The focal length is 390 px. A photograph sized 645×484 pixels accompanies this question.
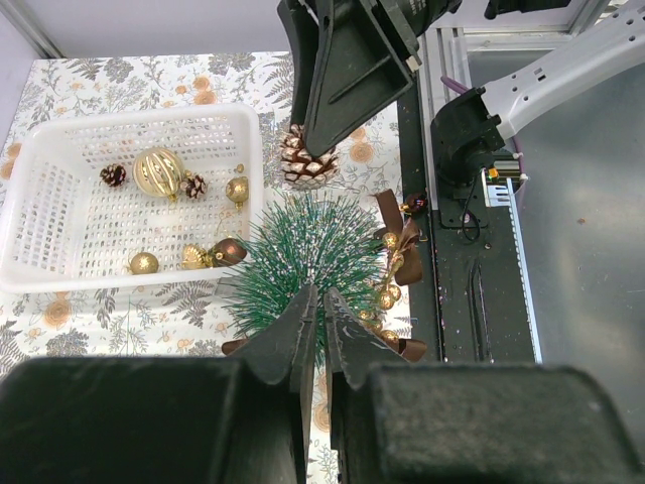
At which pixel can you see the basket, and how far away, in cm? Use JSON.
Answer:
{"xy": [50, 253], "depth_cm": 58.5}

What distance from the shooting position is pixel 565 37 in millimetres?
719

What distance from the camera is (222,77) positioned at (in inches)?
28.72

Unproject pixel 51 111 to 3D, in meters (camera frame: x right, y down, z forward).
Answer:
(-0.505, -0.249, 0.722)

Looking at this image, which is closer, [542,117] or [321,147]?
[321,147]

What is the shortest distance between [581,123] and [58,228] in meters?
0.870

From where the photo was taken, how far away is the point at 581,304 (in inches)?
21.58

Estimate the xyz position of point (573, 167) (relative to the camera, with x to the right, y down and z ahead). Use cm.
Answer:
(40.2, -12.5, 62.5)

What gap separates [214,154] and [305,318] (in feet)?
1.869

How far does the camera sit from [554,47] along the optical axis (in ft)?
2.337

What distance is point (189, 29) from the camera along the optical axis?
747 mm

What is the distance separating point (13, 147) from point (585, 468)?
2.956 feet

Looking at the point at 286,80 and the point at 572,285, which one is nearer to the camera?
the point at 572,285

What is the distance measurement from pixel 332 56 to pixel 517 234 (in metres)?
0.456

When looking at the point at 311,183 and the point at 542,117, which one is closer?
the point at 311,183

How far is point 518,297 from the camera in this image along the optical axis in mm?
552

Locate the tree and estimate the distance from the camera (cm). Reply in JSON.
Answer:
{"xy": [313, 243], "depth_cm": 17.2}

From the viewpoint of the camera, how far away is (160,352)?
0.554 metres

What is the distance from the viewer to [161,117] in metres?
0.571
